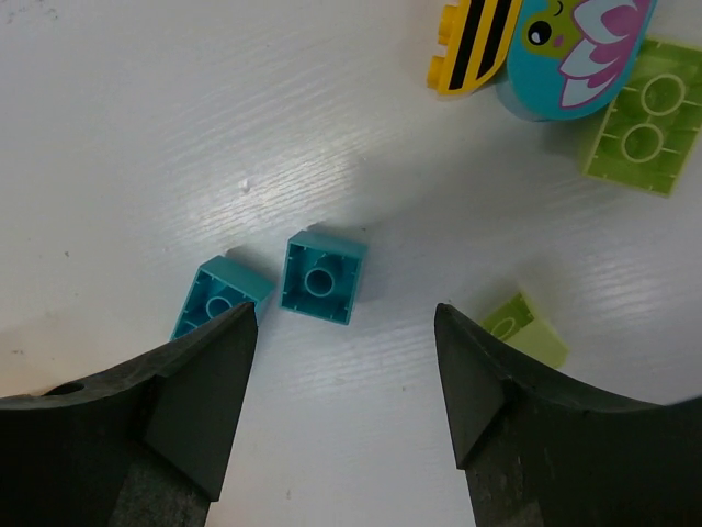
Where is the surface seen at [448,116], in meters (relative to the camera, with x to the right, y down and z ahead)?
(0.036, -0.058, 0.175)

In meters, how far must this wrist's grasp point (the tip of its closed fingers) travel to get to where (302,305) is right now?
0.04

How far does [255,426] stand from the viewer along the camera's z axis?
23.5 centimetres

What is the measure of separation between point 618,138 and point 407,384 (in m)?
0.14

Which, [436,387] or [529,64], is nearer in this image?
[529,64]

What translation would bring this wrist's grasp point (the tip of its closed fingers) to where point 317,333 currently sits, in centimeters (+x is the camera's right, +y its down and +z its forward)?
(-1.5, 1.7, 6.3)

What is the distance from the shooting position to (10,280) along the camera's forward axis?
234 mm

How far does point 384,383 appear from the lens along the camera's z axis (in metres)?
0.21

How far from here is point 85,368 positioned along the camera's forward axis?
9.57 inches

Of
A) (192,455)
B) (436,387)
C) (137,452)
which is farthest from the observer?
(436,387)

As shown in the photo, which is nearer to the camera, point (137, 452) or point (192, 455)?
point (137, 452)

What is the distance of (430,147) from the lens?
0.18 m

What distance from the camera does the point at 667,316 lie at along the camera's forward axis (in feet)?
0.60

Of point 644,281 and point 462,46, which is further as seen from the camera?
point 644,281

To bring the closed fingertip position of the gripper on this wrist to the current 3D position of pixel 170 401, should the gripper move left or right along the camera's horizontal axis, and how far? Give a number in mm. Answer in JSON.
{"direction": "left", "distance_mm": 32}

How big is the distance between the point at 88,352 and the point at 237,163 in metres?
0.14

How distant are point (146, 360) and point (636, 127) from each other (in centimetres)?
16.6

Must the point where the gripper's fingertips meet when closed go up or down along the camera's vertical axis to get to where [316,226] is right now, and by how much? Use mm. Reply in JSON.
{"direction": "up", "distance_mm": 34}

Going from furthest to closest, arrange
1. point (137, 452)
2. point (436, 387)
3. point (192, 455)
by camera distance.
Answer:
point (436, 387) > point (192, 455) > point (137, 452)

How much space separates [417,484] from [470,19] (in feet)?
0.71

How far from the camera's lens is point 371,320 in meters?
0.21

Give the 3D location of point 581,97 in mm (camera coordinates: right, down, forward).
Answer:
(71, -52, 137)

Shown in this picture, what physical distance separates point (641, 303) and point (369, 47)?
15.7 cm

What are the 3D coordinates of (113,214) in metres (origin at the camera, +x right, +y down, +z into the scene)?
(-0.123, -0.023, 0.212)

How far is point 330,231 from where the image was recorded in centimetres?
19.6

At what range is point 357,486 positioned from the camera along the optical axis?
0.772 ft

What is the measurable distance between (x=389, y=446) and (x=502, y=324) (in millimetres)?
94
